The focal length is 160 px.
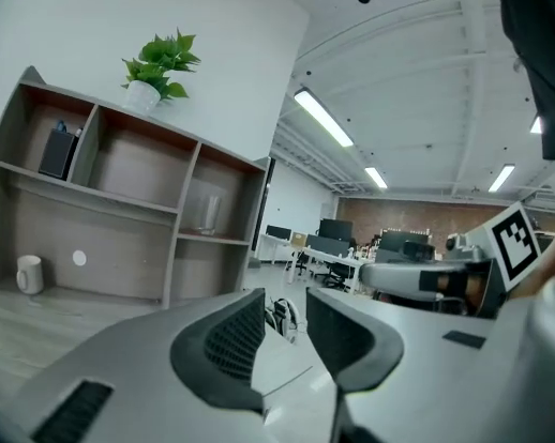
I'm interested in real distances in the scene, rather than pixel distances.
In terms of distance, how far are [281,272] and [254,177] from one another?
3.321 meters

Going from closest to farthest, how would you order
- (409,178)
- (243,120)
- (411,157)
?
(243,120) → (411,157) → (409,178)

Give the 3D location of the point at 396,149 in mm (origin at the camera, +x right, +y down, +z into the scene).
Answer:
(2224, -1337, 2396)

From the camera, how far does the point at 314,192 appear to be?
15.809 feet

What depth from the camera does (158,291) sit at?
19.32 inches

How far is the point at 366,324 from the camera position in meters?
0.062

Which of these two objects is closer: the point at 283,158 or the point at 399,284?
the point at 399,284

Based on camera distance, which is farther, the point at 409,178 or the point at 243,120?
the point at 409,178

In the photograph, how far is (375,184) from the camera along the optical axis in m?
4.198

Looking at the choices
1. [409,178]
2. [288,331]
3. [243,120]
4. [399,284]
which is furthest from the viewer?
[409,178]

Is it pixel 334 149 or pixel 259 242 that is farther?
pixel 259 242

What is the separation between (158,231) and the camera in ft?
1.568

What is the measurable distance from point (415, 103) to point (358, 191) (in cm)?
377.0

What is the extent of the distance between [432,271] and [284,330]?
1405mm

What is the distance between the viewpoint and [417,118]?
1534 mm

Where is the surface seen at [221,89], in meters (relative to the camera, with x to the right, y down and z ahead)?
(-0.238, -0.534, 0.524)

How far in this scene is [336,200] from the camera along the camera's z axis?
5.225 m

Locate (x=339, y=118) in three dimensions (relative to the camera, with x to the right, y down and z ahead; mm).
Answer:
(948, -1610, 2124)

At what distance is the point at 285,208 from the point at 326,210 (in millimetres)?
1601

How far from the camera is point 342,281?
3.017 metres

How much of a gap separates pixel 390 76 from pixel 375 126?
1.000m

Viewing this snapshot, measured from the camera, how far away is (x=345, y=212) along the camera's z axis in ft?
16.985

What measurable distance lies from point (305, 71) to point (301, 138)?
1283 millimetres
